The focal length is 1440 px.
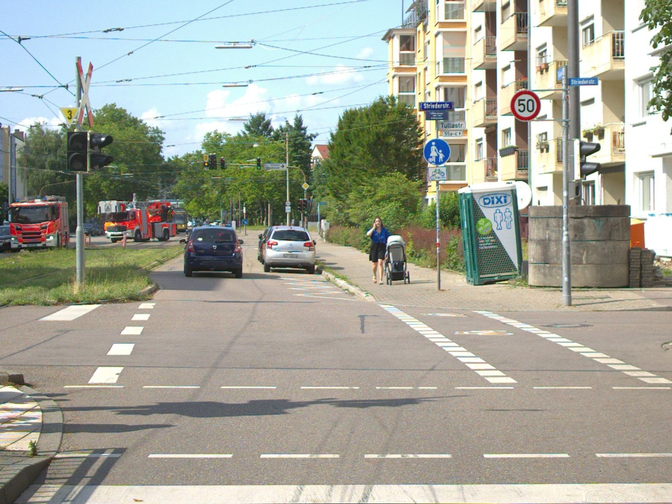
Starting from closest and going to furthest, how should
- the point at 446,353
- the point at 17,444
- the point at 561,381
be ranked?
the point at 17,444 → the point at 561,381 → the point at 446,353

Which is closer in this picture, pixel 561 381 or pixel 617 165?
pixel 561 381

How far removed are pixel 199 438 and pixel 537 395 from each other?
3751 millimetres

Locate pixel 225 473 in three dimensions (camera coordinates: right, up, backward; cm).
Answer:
(-66, -132, -863)

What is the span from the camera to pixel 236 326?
69.0 ft

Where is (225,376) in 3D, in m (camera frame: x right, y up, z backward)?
(-1.08, -1.21, -14.03)

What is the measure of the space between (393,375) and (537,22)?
46.6 m

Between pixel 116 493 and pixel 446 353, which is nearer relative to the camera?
pixel 116 493

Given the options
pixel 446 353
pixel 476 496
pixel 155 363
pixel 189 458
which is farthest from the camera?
pixel 446 353

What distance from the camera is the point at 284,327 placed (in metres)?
20.9

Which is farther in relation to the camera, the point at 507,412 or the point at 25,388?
the point at 25,388

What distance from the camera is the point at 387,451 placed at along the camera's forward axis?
30.4 ft

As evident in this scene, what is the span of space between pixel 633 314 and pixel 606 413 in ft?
46.3

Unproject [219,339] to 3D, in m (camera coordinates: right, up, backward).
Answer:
(-1.49, -1.12, -18.43)

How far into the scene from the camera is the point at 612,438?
984 centimetres

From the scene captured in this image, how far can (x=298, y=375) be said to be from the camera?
14.2 metres

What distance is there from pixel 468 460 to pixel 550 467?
56cm

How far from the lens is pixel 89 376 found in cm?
1392

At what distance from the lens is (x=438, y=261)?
152ft

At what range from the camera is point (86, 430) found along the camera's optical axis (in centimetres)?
1026

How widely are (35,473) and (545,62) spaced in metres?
52.2

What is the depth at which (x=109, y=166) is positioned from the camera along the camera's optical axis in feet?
90.1

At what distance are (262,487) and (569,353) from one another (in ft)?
29.7
